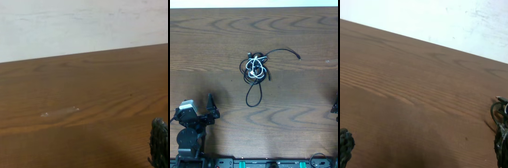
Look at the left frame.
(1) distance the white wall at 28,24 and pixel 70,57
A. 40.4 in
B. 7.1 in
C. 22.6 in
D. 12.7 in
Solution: B.
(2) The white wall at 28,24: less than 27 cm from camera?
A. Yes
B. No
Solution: B.
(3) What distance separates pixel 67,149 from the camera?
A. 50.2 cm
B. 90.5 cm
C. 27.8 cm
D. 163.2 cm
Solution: C.
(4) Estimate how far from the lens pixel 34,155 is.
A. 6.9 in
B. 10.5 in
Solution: B.
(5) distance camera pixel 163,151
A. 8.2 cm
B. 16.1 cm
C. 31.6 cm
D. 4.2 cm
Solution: A.
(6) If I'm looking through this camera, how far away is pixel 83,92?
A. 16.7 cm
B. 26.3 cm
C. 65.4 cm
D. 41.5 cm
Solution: D.
